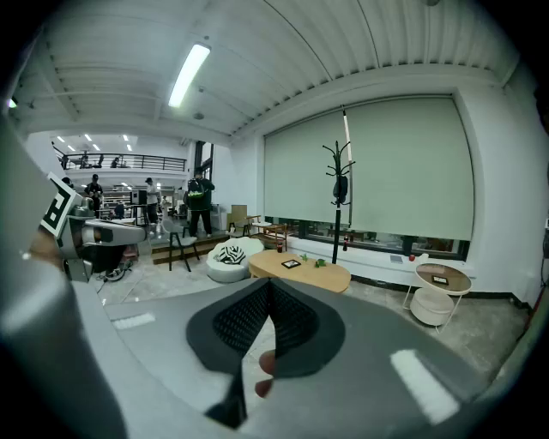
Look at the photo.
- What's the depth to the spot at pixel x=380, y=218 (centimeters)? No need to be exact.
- 134 centimetres.
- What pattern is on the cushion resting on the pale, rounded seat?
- Black and white stripes
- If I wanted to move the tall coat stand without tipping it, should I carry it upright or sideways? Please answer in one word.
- Upright
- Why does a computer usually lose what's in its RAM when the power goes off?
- Ordinary RAM is volatile, meaning it needs constant power to hold its data.
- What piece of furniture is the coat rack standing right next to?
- The coat rack is standing next to a light wooden table.
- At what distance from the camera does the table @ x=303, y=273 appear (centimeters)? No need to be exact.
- 99 centimetres.
